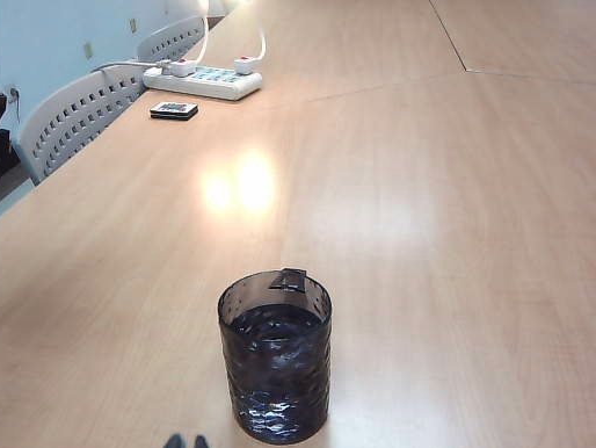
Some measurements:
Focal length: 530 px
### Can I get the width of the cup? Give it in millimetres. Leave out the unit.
71

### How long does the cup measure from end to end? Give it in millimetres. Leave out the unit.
123

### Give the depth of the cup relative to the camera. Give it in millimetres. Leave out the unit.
332

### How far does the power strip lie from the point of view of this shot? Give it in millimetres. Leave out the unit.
1126

